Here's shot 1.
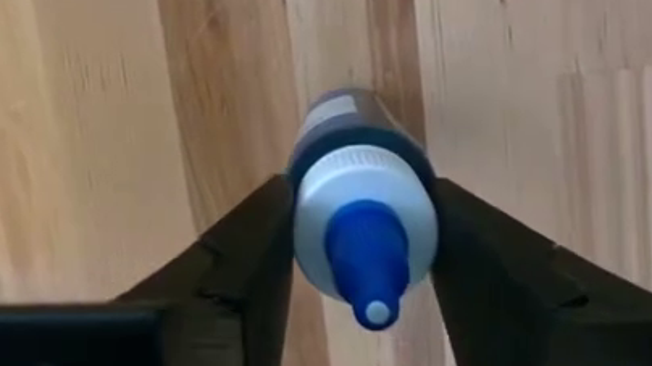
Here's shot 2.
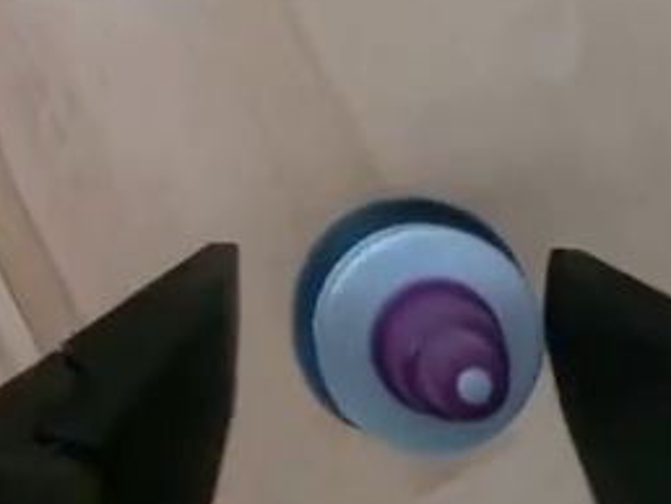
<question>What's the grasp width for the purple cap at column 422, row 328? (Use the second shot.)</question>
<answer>The purple cap at column 422, row 328 is approximately 0.6 in in width.</answer>
